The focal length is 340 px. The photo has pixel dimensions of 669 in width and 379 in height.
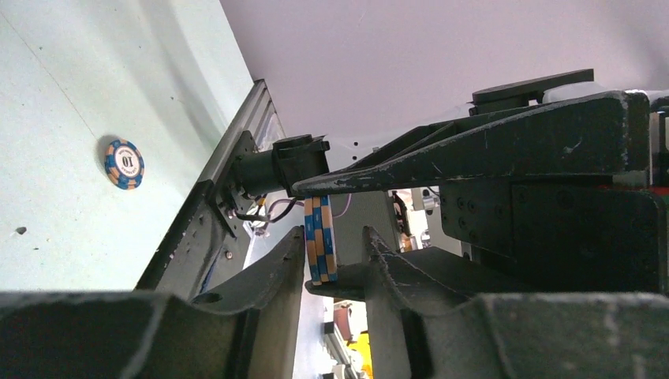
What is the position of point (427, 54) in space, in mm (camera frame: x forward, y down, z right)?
(706, -284, 188)

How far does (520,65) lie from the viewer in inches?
28.44

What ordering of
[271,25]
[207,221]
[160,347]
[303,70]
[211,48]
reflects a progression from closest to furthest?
[160,347] < [207,221] < [211,48] < [271,25] < [303,70]

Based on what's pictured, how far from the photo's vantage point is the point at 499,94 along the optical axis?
0.381 metres

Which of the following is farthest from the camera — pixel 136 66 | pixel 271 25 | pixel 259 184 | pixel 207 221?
pixel 271 25

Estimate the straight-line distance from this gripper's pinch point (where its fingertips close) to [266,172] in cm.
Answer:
35.3

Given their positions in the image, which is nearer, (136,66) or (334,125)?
(136,66)

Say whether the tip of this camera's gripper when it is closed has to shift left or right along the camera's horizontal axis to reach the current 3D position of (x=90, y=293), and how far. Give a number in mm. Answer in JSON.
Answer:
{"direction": "left", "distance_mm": 24}

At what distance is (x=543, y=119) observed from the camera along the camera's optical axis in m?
0.100

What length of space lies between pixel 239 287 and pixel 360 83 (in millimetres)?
715

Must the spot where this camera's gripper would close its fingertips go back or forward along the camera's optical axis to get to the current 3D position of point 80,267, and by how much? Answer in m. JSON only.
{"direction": "forward", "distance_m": 0.088}

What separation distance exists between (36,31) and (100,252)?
0.548ft

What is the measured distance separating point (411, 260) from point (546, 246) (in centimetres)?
4.9

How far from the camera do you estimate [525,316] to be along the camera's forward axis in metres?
0.032

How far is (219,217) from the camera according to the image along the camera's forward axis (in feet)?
1.425

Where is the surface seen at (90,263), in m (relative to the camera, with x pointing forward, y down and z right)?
(0.246, 0.054, -0.181)

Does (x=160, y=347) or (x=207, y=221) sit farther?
(x=207, y=221)

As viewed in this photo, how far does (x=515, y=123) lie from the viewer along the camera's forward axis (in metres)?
0.105

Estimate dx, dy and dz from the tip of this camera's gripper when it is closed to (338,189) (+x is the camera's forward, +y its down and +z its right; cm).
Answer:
(-0.7, -1.9, 0.2)

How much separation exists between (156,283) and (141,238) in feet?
0.141

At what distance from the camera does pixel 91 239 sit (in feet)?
0.821

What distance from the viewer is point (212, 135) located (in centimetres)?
47.3

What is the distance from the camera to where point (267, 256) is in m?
0.106

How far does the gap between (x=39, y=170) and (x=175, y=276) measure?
0.150 meters

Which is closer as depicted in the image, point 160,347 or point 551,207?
point 160,347

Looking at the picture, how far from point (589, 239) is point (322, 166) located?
37.1cm

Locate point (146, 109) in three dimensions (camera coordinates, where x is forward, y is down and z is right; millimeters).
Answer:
(344, -82, -195)
